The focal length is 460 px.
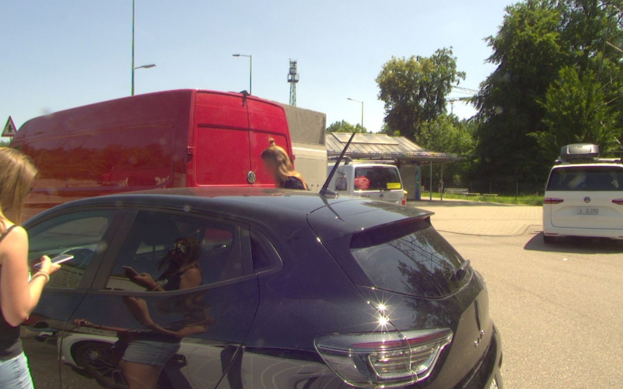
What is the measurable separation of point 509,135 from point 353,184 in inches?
1826

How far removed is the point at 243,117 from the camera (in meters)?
5.50

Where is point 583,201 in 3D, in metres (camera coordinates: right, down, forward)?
(5.95, 0.14, 9.79)

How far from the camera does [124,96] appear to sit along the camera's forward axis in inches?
229

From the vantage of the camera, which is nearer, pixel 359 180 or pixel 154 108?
pixel 154 108

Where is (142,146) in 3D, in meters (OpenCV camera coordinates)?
(-1.98, -0.54, 5.40)

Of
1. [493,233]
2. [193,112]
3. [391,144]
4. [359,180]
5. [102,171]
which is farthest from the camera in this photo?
[391,144]

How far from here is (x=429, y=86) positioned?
6260cm

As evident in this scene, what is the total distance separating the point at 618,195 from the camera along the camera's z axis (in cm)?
947

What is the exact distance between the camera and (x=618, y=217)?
9.47m

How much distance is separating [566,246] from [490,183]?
48.6 metres

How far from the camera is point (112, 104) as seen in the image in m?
5.94

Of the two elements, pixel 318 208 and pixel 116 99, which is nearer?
pixel 318 208

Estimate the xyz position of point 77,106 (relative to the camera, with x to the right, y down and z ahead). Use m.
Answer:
(-3.32, -1.21, 6.58)

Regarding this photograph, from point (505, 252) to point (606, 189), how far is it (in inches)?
99.2

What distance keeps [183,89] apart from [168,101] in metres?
0.22

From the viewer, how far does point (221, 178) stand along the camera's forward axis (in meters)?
5.22

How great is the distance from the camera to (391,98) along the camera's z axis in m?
62.2

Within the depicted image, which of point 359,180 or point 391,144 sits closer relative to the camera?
point 359,180

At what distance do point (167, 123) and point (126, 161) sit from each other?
2.74 ft

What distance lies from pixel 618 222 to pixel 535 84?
46.9m

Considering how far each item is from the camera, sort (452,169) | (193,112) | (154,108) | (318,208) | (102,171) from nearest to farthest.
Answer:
(318,208)
(193,112)
(154,108)
(102,171)
(452,169)

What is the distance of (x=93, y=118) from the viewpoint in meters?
6.20
